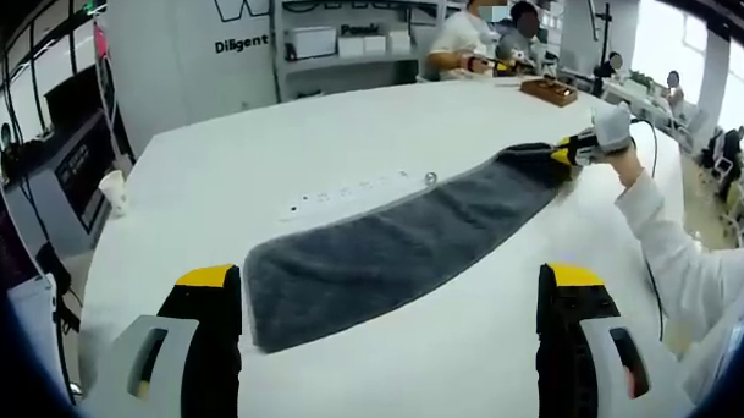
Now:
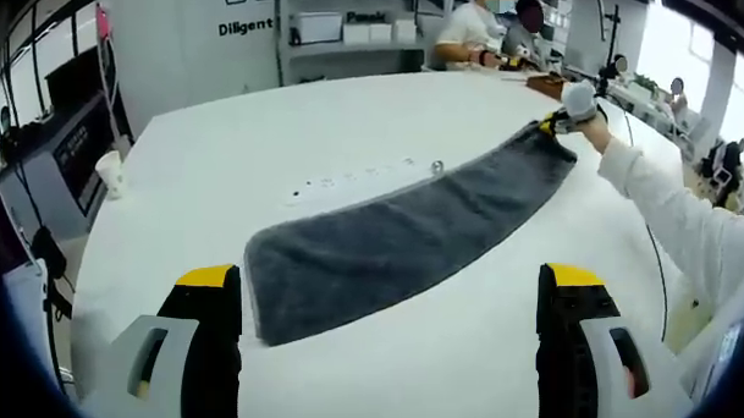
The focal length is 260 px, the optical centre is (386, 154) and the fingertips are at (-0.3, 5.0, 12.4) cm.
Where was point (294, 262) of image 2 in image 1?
[290, 275]
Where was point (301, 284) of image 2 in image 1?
[296, 295]
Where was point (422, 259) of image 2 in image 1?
[412, 270]
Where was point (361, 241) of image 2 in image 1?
[353, 254]
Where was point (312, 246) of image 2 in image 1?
[307, 258]
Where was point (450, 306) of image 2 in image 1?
[441, 313]
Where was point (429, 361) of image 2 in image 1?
[421, 366]
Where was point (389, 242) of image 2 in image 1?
[380, 254]
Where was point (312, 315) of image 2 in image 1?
[305, 325]
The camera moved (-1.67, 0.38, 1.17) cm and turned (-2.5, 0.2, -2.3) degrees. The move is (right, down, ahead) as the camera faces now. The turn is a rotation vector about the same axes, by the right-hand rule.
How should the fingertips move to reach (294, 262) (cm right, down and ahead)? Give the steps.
In image 1: (290, 275)
Lens distortion: too large to triangulate
Depth by eye ≈ 28.2 cm
Right of the camera ≈ -11.2 cm
Down from the camera ≈ 13.0 cm
Offset = (right, down, depth) − fingertips = (-11.2, 13.0, 28.2) − (-0.3, 5.0, 12.4) = (-10.9, 8.0, 15.8) cm
If I closed now, would that point be between the fingertips? no
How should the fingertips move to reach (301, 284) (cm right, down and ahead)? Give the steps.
In image 1: (296, 295)
Lens distortion: too large to triangulate
Depth by eye ≈ 26.2 cm
Right of the camera ≈ -9.9 cm
Down from the camera ≈ 14.9 cm
Offset = (right, down, depth) − fingertips = (-9.9, 14.9, 26.2) − (-0.3, 5.0, 12.4) = (-9.6, 9.9, 13.8) cm
If I closed now, would that point be between the fingertips? no
